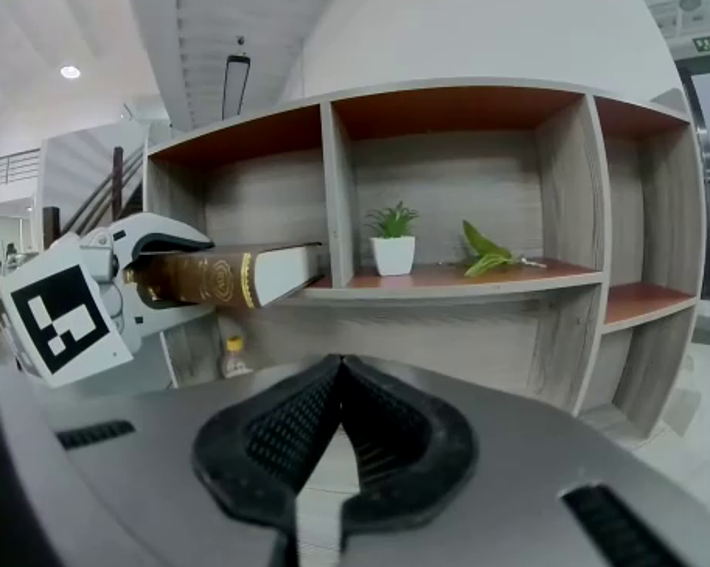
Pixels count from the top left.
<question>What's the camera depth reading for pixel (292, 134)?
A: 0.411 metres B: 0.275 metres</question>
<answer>B</answer>
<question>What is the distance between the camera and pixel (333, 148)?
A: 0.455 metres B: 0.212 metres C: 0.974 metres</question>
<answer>B</answer>
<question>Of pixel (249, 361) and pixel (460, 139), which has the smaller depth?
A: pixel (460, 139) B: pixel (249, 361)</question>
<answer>A</answer>
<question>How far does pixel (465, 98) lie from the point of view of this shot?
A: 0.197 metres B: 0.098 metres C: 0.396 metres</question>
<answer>A</answer>
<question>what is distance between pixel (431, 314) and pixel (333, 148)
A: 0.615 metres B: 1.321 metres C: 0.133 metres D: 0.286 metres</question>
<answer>D</answer>
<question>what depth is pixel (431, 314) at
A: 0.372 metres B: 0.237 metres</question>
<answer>A</answer>
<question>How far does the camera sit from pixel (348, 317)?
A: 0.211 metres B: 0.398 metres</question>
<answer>B</answer>
